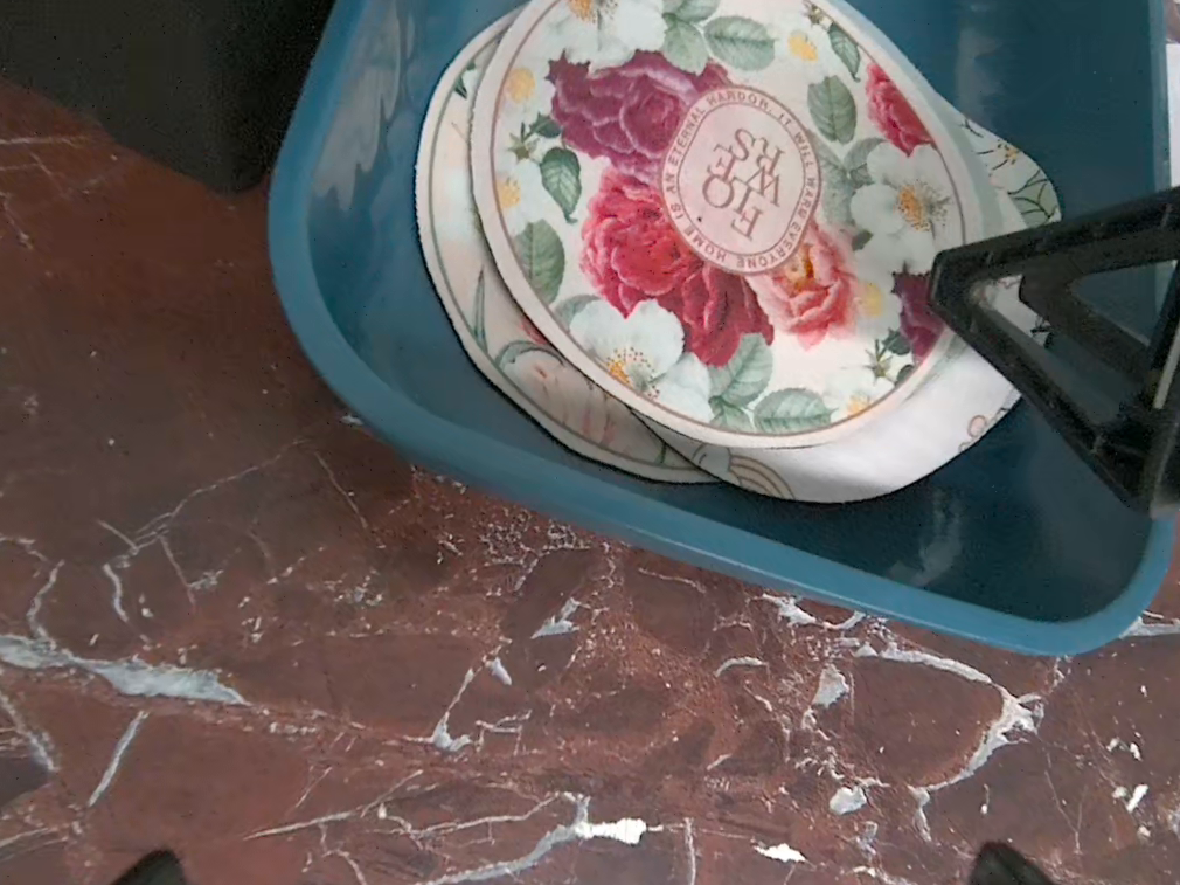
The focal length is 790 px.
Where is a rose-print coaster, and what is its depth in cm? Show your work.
Location: (721, 181)
Edges: (511, 27), (931, 368)
Size in the image = √((931 - 511)² + (368 - 27)²) = 541 px
True size ≈ 17.7 cm
Distance from the camera = focal length · true size / size in the image = 790 · 17.7 / 541 = 25.8 cm
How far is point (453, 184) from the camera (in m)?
0.25
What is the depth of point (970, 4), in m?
0.35
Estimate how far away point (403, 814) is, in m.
0.21
